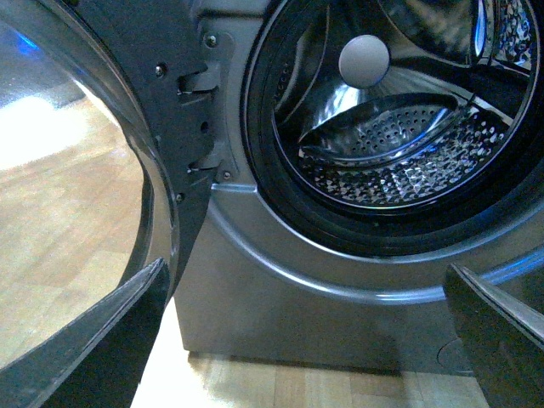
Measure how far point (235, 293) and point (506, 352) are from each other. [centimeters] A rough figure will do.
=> 46 cm
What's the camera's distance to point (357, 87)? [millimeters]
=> 758 mm
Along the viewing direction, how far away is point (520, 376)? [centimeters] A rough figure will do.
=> 7 cm
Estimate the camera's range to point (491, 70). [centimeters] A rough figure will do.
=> 67 cm
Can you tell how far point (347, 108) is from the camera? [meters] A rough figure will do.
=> 0.79 m
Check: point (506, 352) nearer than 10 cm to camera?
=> yes
